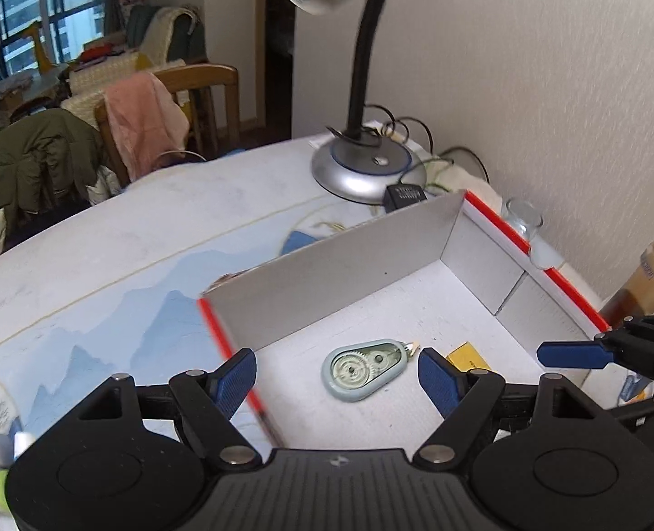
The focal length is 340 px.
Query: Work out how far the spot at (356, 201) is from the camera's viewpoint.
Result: Along the camera's viewing axis, the spot at (356, 201) is 0.465 meters out.
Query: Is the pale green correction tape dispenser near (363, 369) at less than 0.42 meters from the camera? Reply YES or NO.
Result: YES
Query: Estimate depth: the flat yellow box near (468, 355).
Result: The camera sees the flat yellow box near (468, 355) at a depth of 0.281 meters.
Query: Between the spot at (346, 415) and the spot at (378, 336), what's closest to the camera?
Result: Between the spot at (346, 415) and the spot at (378, 336), the one that comes first in depth is the spot at (346, 415).
